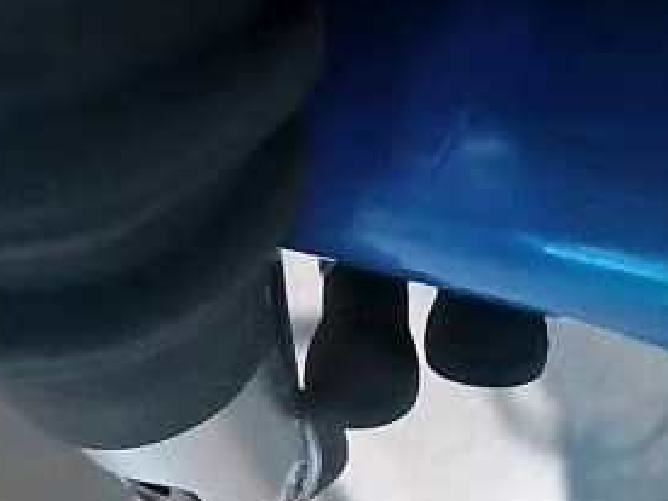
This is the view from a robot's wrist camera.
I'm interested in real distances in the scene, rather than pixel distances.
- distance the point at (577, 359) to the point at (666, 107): 33 cm.
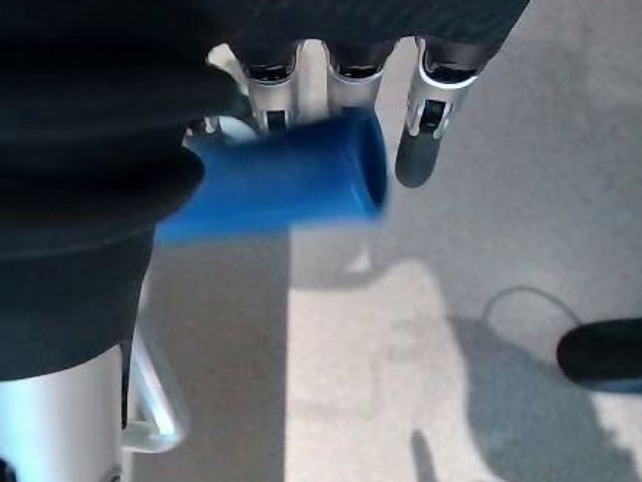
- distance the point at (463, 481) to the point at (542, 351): 17 cm.
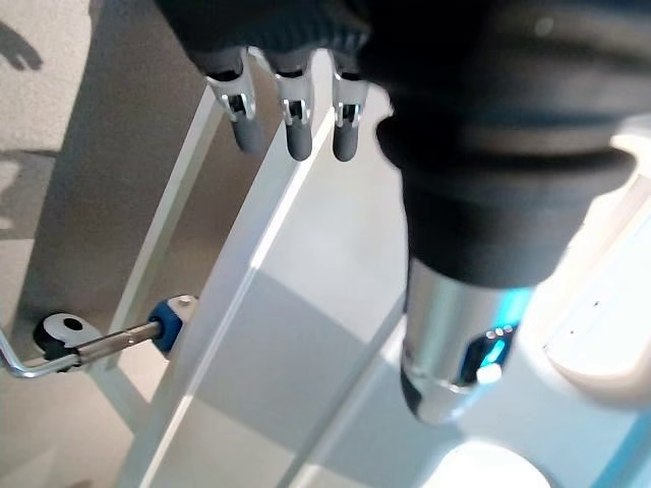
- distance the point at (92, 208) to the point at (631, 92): 78 cm.
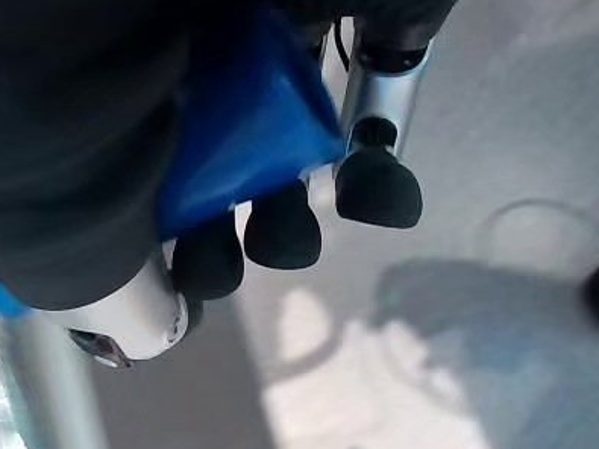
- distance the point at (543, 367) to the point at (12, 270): 49 cm.
